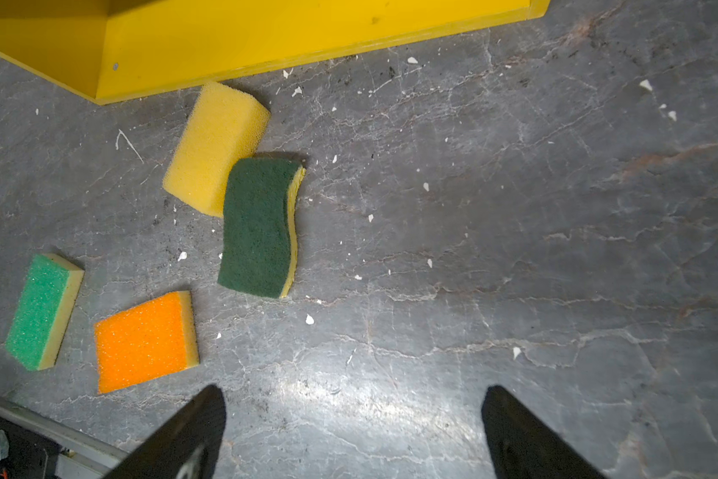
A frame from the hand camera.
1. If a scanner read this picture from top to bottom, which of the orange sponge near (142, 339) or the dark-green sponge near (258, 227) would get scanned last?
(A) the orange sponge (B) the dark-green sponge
(A) the orange sponge
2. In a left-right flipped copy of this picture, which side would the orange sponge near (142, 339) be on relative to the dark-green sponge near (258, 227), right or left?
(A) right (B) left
(A) right
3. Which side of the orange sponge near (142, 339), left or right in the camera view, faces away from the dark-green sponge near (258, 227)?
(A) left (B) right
(A) left
